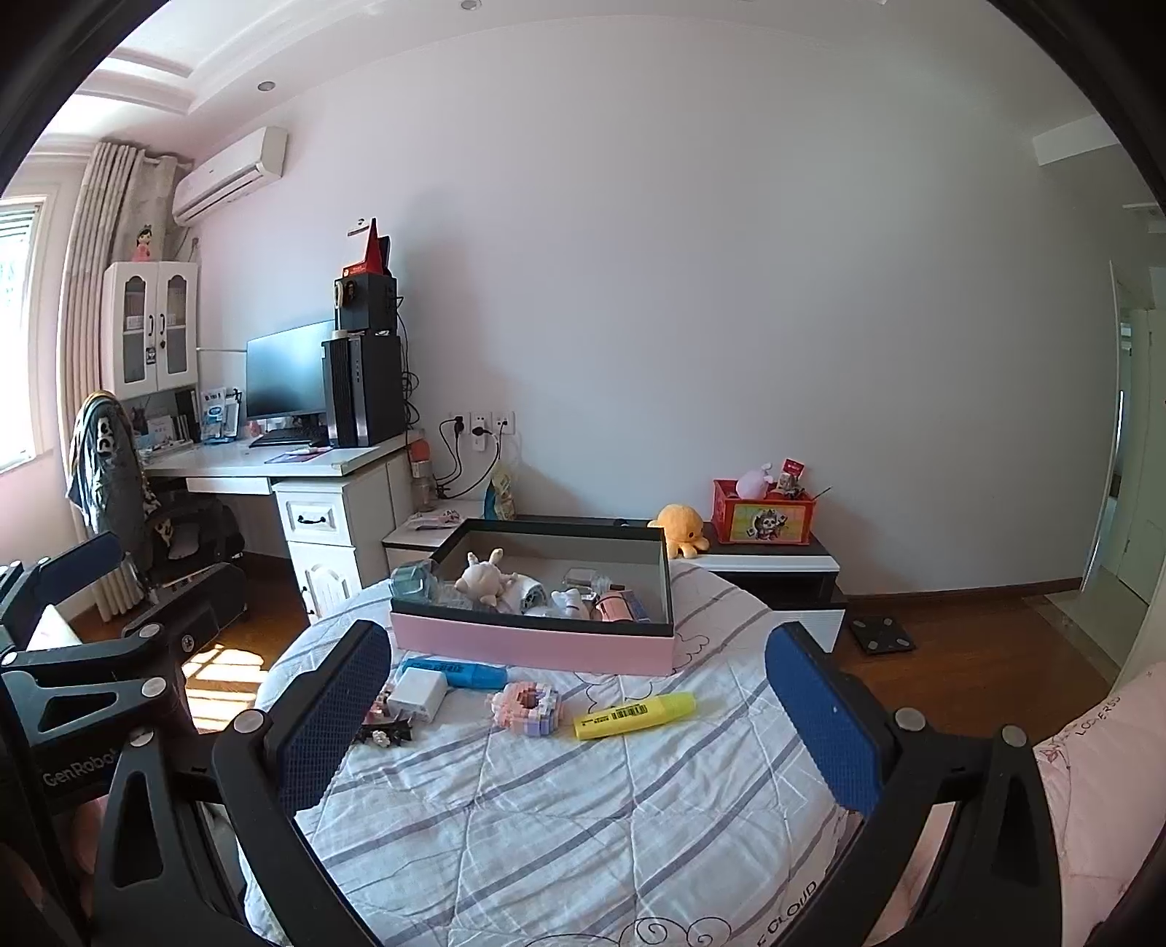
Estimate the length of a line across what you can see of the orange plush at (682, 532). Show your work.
True span ≈ 18.0 cm
Edge pixels: (666, 506), (696, 555)
Span in the image = √((696 − 666)² + (555 − 506)²) = 57 px
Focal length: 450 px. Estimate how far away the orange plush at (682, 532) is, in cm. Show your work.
Depth = focal length × true span / span in the image = 450 × 18.0 / 57 = 142.1 cm
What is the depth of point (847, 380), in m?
1.427
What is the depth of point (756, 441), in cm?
153.9
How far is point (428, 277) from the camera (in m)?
1.505
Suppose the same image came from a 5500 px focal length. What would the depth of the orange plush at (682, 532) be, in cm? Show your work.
Depth = focal length × true span / span in the image = 5500 × 18.0 / 57 = 1736.8 cm
